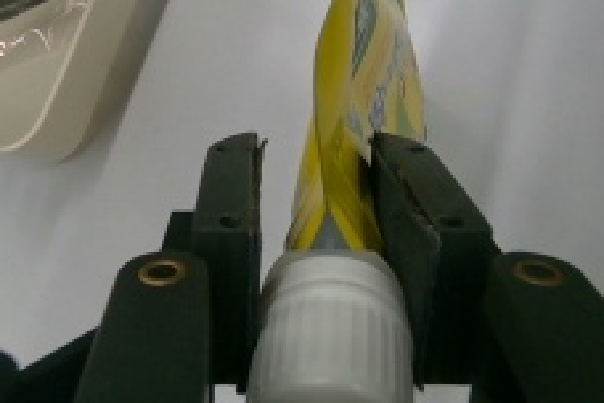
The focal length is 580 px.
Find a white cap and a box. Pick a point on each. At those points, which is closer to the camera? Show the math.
White cap: at (329, 388), depth ≈ 6.9 cm
Box: at (3, 94), depth ≈ 32.7 cm
Depths: 6.9 < 32.7
Closer: white cap
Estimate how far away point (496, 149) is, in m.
0.26
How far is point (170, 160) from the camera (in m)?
0.30
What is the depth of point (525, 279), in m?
0.07
